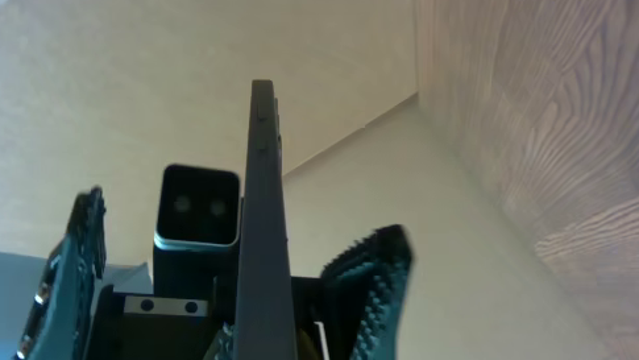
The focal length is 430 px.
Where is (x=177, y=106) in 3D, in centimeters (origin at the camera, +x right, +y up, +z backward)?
(-19.5, 10.1, -57.2)

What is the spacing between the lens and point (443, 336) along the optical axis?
2.842ft

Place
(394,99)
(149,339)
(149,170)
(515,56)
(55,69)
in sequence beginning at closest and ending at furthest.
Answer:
1. (149,339)
2. (55,69)
3. (515,56)
4. (149,170)
5. (394,99)

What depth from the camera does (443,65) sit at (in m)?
0.699

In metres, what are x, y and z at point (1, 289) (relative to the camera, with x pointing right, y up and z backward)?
(-2.055, -0.707, -2.540)

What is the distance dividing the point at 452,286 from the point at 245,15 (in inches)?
26.37

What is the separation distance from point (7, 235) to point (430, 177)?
2.672 feet

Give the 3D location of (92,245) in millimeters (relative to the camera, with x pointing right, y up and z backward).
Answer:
(-70, -20, -125)

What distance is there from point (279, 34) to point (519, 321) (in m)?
0.691

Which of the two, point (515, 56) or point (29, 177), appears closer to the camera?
point (515, 56)

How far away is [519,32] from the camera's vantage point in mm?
454

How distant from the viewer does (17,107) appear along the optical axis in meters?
0.434

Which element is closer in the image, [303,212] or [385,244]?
[385,244]

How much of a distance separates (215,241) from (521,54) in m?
0.406

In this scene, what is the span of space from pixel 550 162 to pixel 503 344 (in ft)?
1.432

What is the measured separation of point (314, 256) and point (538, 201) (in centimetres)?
47.5

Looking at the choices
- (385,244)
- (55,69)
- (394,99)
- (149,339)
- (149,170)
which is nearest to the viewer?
(385,244)

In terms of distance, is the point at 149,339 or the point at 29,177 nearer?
the point at 149,339

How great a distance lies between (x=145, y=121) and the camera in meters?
0.565

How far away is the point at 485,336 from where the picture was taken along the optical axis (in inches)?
33.44

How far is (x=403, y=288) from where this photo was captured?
141mm

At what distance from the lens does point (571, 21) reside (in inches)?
14.77

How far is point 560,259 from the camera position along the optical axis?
0.746 m
